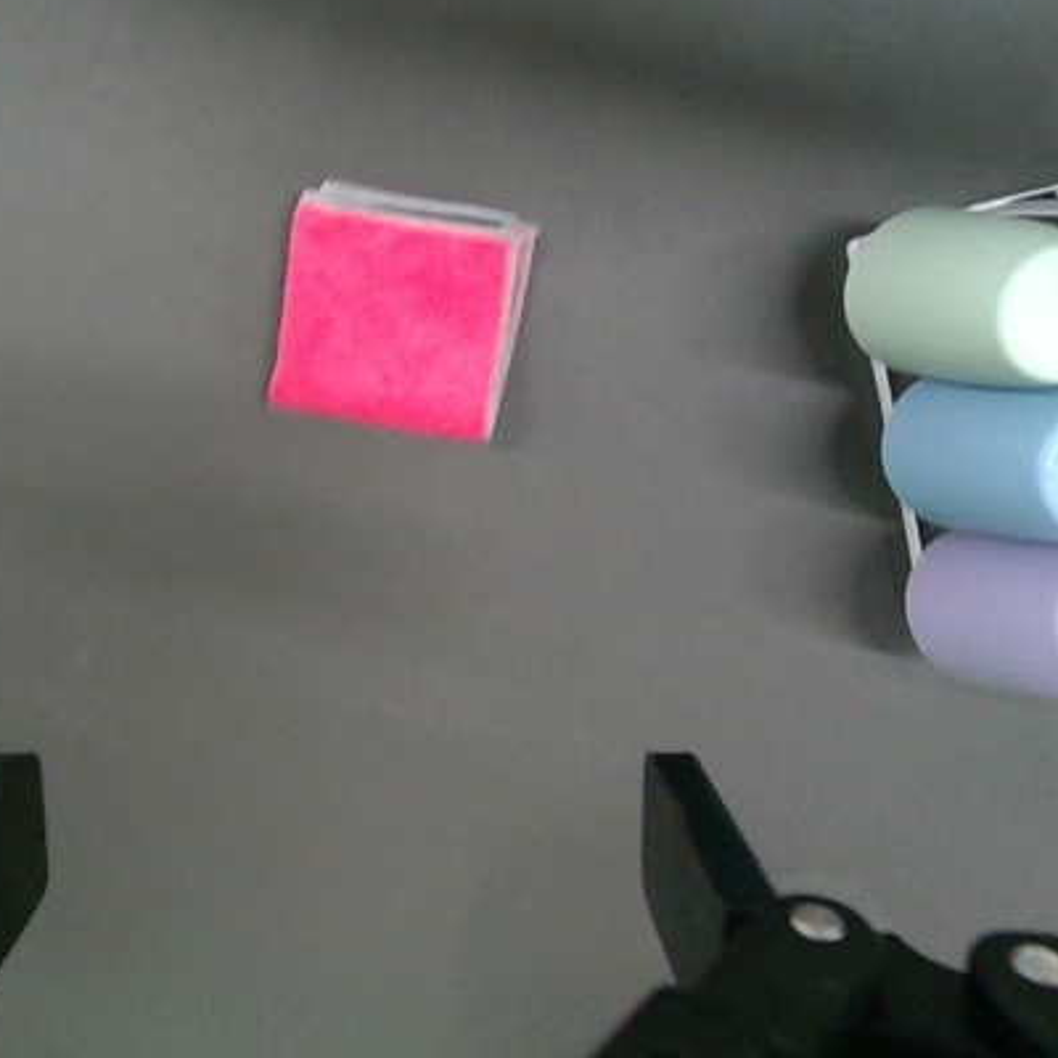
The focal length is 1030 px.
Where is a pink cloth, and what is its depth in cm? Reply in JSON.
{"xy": [403, 292], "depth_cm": 53.4}
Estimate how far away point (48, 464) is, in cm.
58.7
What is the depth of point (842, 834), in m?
0.584
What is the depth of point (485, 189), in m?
0.535
